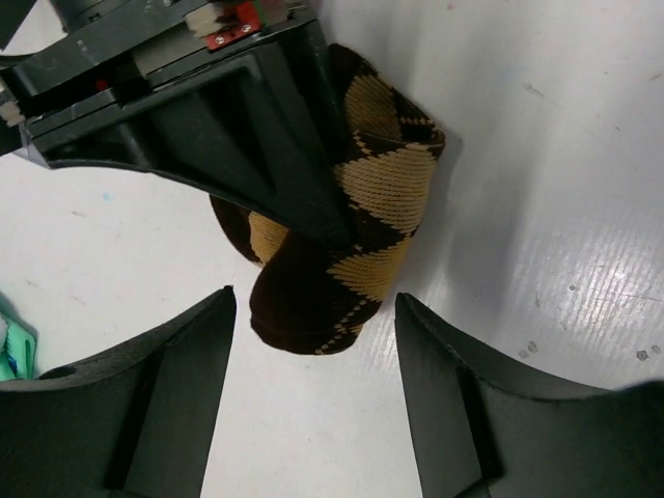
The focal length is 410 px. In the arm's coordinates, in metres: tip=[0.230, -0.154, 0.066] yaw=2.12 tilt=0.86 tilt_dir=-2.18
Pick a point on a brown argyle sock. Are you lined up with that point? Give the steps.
Brown argyle sock: at (314, 296)
Spot straight below the gripper: (332, 292)
Gap right in the image ≈ -0.008 m
Gap up in the image ≈ -0.002 m
Image right, in the arm's axes = (cos(yaw), sin(yaw)) = (cos(2.12), sin(2.12)) = (-0.522, 0.853)
Image up, in the arm's axes = (-sin(yaw), cos(yaw)) = (-0.853, -0.522)
Move = gap right × image right + gap up × image up = -0.008 × (-0.522, 0.853) + (-0.002) × (-0.853, -0.522) = (0.006, -0.006) m
Goal = tip + move = (0.230, -0.154) + (0.006, -0.006) = (0.236, -0.160) m
Distance to move = √(0.006² + (-0.006)²) = 0.008 m
Lined up (within 0.02 m)? 0.008 < 0.02, so yes
